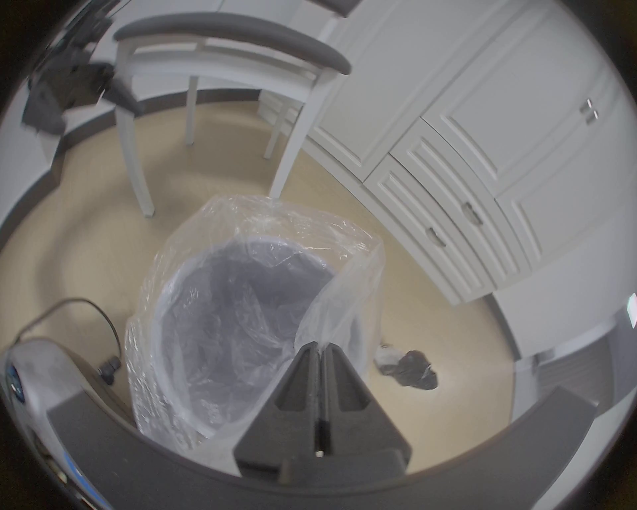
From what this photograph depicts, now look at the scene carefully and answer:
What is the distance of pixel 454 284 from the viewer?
689mm

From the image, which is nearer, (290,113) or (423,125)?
(423,125)

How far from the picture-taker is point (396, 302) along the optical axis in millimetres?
584

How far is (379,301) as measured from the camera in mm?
529

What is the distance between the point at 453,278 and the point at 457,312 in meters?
0.261

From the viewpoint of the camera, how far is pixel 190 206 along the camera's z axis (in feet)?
1.344

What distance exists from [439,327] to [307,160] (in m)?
0.998

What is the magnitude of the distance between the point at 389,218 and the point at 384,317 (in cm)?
45.3

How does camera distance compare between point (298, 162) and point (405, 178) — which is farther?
point (298, 162)

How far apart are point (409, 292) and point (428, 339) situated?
20.5cm

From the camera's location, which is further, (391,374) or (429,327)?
(429,327)

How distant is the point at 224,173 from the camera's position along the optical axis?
51.8cm

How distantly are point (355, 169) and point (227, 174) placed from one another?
0.532m

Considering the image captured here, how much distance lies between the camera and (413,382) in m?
0.309

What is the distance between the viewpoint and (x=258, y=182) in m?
0.569

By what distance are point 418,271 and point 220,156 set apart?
99.0 centimetres

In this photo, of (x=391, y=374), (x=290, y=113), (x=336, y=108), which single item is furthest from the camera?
(x=290, y=113)

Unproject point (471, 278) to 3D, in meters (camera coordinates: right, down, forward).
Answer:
(0.700, 0.104, 0.616)

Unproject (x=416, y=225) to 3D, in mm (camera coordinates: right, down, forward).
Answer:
(429, -127, 680)

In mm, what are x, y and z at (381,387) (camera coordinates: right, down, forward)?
(179, 379, 398)

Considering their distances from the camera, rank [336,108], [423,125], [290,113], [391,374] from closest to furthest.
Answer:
[391,374], [423,125], [336,108], [290,113]

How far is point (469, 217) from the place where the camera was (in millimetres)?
515

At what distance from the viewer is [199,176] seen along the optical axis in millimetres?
467
